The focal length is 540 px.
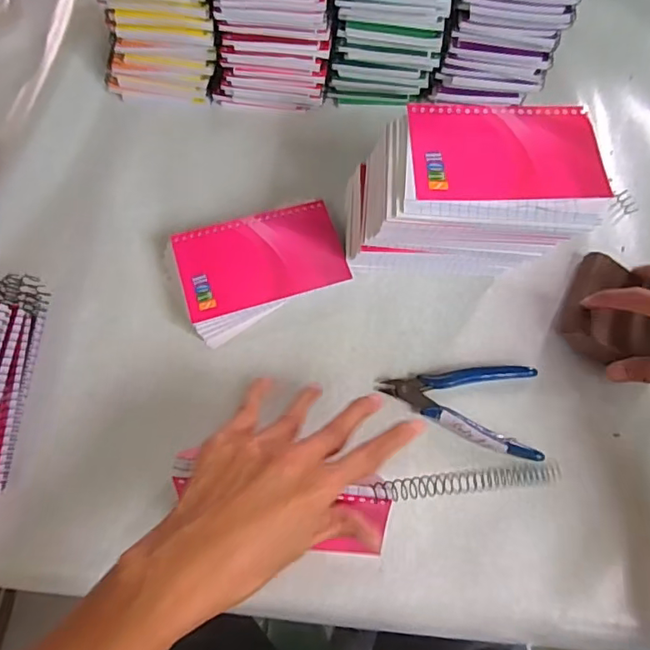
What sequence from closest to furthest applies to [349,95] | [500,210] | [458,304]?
[500,210] < [458,304] < [349,95]

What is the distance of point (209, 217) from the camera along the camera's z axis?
1.572 feet

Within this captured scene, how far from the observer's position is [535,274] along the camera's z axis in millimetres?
462

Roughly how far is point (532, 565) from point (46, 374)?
379 mm

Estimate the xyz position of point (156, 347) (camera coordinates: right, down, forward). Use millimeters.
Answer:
(-132, 18, 421)

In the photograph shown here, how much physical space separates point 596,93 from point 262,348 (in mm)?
417

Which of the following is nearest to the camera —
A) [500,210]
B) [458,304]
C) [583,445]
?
[500,210]

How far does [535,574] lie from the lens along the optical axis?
0.368 metres

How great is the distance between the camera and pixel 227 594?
26.1 centimetres

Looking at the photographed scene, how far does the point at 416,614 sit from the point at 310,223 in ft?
0.981

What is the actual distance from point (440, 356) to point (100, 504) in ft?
0.892

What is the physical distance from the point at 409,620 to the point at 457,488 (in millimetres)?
92

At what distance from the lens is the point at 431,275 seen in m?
0.458

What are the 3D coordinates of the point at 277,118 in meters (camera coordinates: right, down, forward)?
(-0.045, -0.197, 0.514)

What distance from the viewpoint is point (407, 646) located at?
522mm

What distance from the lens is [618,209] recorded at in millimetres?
488

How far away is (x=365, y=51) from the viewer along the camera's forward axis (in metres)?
0.476

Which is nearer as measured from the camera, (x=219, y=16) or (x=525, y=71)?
(x=219, y=16)

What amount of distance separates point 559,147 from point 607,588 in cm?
30.2

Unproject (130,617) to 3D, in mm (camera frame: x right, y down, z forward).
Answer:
(-89, 133, 246)

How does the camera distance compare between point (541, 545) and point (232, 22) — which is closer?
point (541, 545)

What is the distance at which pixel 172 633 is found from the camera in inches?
9.89
